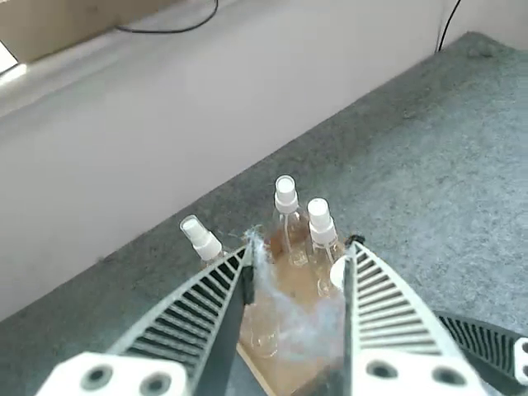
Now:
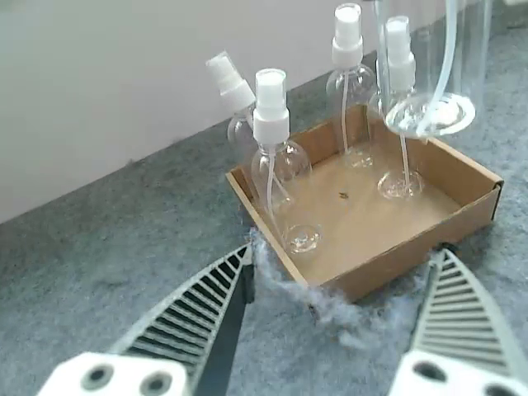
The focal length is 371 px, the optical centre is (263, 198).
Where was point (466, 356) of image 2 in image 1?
on the gripper
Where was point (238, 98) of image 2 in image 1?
[208, 251]
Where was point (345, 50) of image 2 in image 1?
[284, 205]
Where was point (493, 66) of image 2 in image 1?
[394, 161]
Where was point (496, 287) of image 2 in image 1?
hidden
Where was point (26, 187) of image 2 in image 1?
[5, 298]
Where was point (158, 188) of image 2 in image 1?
[133, 288]
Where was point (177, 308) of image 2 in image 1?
on the gripper
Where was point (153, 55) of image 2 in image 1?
[118, 175]
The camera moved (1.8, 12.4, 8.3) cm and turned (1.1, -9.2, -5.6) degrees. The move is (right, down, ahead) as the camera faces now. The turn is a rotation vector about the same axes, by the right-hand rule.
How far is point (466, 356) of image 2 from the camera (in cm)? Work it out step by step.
Same point in image 1: it moves with the camera, so can't triangulate
Depth by eye ≈ 7.5 cm
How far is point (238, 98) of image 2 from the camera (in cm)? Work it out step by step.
Same point in image 1: (208, 251)
Lens distortion: small
With the camera's turn undone = (208, 251) rotated by (-1.1, 9.2, 5.6) degrees = (263, 255)
Parallax in y = 255 − 98 = 157 px
Pixels from centre = 255 − 198 = 57 px
Depth = (focal length × move down − pixels from centre × move ahead) ÷ parallax = (371 × 12.4 − 57 × 8.3) ÷ 157 = (4600.4 − 473.1) ÷ 157 = 4127.3 ÷ 157 = 26.3 cm
